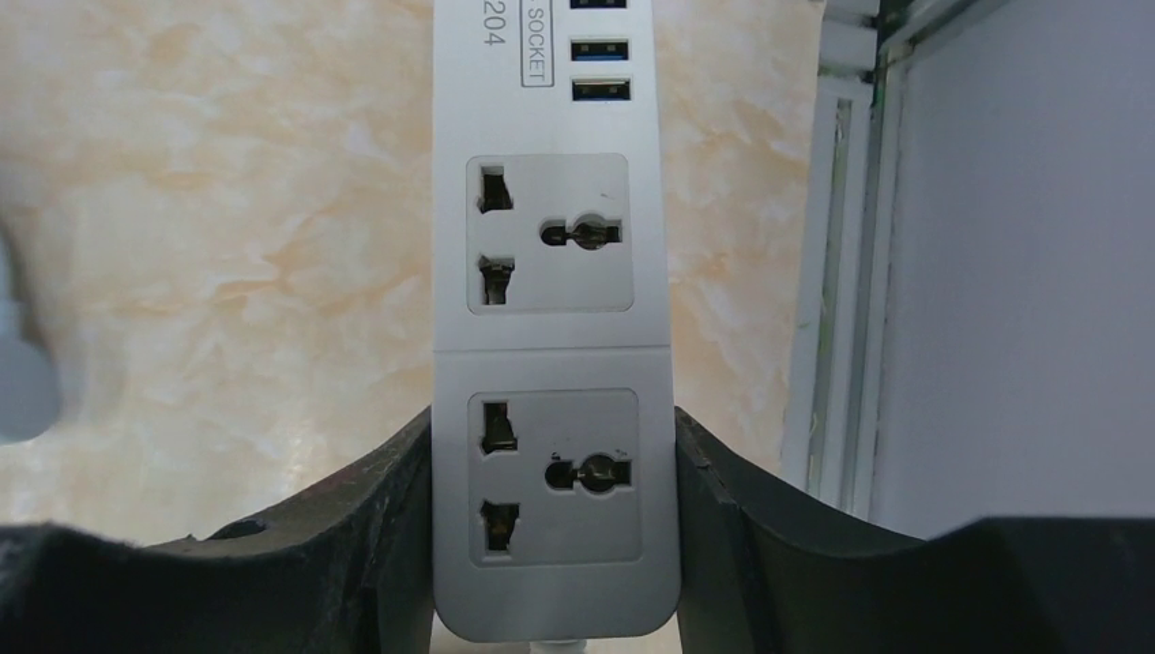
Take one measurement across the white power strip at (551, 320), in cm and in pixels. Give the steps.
Physical size ≈ 4.6 cm
Opposite edges: (435, 320), (669, 320)
Size in the image = 669 - 435 = 234 px
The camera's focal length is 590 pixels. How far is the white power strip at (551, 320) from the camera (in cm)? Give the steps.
Distance = focal length * physical size / size in the image = 590 * 4.6 / 234 = 11.6 cm
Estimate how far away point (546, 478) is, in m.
0.115
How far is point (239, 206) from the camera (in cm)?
23.6
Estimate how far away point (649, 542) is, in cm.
11.2
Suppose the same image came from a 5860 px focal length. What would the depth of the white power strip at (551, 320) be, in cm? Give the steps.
Distance = focal length * physical size / size in the image = 5860 * 4.6 / 234 = 115.2 cm
